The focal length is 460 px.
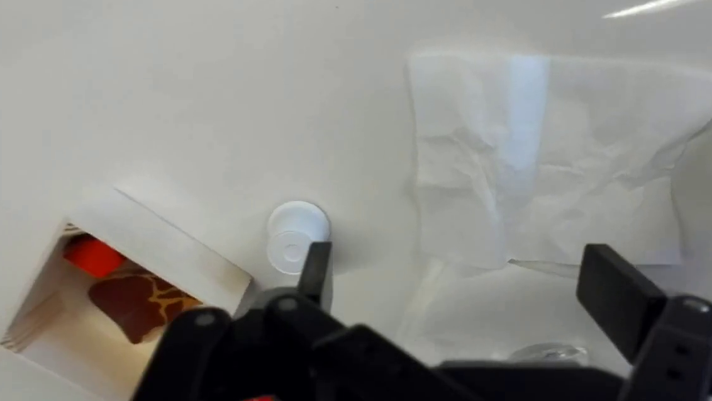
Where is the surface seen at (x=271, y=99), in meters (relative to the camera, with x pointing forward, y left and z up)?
(0.350, 0.063, 0.076)

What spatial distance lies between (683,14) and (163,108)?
384 mm

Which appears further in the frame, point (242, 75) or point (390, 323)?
point (390, 323)

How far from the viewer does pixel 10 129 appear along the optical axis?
364 millimetres

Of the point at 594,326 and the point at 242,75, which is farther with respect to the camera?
the point at 594,326

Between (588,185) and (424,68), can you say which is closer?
(424,68)

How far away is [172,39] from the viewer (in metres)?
0.339

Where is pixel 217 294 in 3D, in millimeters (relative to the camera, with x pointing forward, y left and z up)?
(348, 104, -71)

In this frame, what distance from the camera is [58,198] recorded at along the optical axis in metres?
0.380

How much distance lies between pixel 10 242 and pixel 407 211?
1.094 ft

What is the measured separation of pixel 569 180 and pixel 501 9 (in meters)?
0.142

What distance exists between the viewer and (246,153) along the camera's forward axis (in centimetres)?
36.3

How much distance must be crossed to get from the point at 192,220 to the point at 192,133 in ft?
0.237

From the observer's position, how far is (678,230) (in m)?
0.375

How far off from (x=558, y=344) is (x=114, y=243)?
37.0 cm

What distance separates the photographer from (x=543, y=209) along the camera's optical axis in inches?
14.62

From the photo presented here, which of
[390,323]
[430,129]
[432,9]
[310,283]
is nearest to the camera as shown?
[310,283]

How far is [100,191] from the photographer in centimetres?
37.7

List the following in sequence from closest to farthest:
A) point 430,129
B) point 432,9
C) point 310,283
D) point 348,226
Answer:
point 310,283
point 432,9
point 430,129
point 348,226

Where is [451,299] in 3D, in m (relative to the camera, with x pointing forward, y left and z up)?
(0.397, -0.083, -0.086)

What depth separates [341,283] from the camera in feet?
1.302

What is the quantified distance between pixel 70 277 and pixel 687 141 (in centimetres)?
51.6

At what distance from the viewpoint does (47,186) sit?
1.238ft
